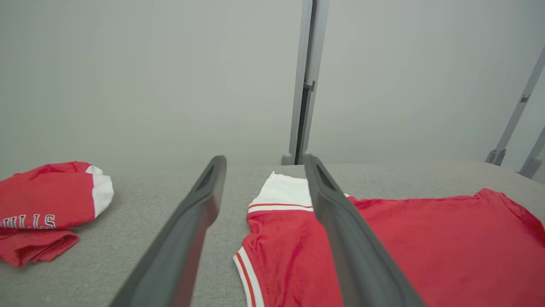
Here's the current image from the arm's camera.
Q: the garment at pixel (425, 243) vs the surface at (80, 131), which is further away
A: surface at (80, 131)
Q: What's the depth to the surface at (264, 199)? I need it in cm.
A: 32.8
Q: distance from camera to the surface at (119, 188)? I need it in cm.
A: 35.2
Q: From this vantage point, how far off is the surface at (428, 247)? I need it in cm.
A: 25.6
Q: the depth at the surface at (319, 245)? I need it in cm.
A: 25.4
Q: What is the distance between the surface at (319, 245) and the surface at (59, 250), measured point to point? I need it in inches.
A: 12.2
